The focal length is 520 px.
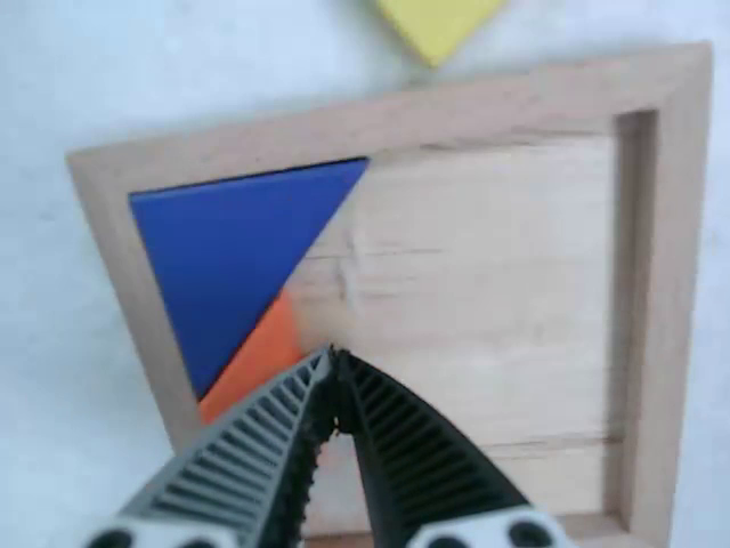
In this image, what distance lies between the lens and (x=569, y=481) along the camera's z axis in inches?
5.50

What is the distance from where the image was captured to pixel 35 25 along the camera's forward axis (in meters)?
0.09

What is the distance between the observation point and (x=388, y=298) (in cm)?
11.8

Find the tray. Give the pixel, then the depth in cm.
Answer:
[673,285], 11.1 cm

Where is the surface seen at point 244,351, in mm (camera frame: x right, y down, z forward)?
(-24, 18, 115)

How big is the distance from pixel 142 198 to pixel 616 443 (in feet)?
0.42

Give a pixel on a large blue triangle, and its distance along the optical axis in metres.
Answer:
[228,252], 0.109 metres

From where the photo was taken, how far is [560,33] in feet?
0.30

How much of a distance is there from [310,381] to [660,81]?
0.09m

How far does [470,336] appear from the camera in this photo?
121 millimetres

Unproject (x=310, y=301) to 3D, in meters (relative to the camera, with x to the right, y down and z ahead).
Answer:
(-0.010, 0.008, 0.118)

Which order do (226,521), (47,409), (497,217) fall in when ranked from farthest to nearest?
1. (47,409)
2. (497,217)
3. (226,521)

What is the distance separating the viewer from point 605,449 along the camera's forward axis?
135 millimetres

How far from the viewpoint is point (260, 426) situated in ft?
0.33

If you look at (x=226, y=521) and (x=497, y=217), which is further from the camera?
(x=497, y=217)

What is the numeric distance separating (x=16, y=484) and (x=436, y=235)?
13.5cm

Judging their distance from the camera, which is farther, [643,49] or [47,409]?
[47,409]

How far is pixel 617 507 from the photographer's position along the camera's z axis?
0.14 metres

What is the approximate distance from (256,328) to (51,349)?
0.05m
